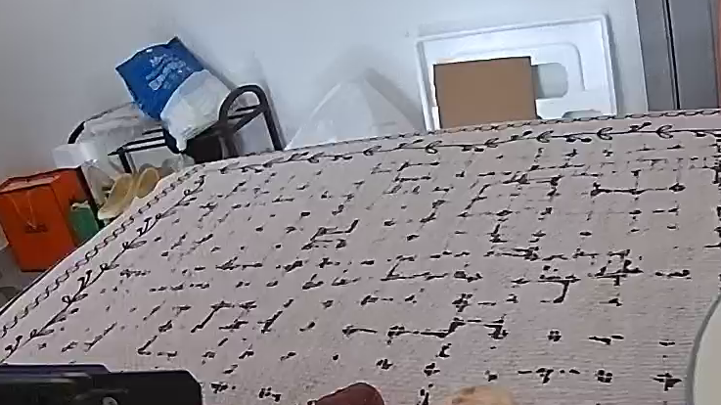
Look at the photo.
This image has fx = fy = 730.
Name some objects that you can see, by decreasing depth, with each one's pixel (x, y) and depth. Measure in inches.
blue plastic bag: [167, 82], 70.8 in
brown cardboard box: [468, 93], 67.4 in

